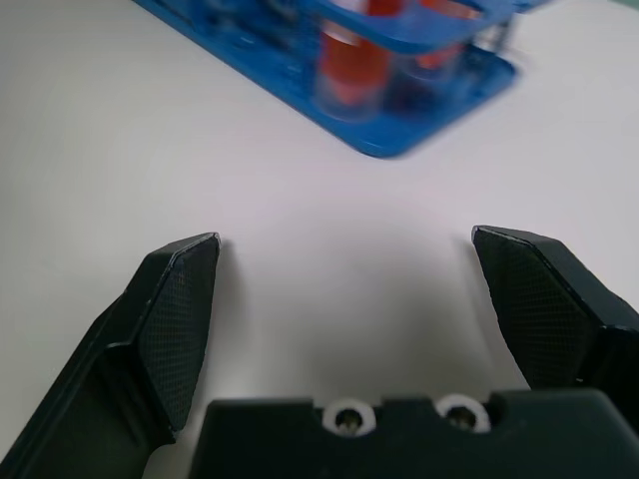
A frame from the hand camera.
How far would I have to move to get from the point at (460, 292) to the point at (558, 309) in a straight line? (in mm) Just the number. 38
For this image, determine the depth of the point at (198, 261). (in mm) Just the number. 83
Can you tell how far the point at (208, 369) is from the camera? (in mm) Just the number. 89
Is the point at (337, 67) out past 210 mm from the camera? Answer yes or no. no
Any idea how far the point at (394, 133) is from the point at (208, 369)? (in mm) Just the number. 105
What's the depth to the point at (394, 133)? (in mm) Just the number. 148
Estimate how far from the lens the point at (436, 140) is. (in mm) Just the number. 155
